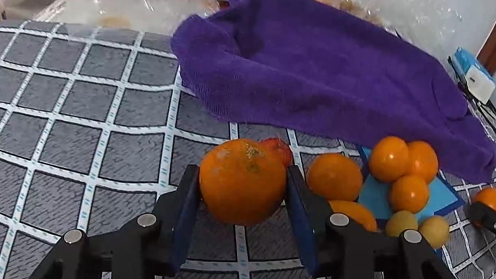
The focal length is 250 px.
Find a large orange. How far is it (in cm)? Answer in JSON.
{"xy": [242, 182], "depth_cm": 9.8}
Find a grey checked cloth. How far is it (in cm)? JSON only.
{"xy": [61, 151], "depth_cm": 12.3}
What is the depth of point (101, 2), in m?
0.216
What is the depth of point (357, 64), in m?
0.282
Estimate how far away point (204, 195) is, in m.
0.102
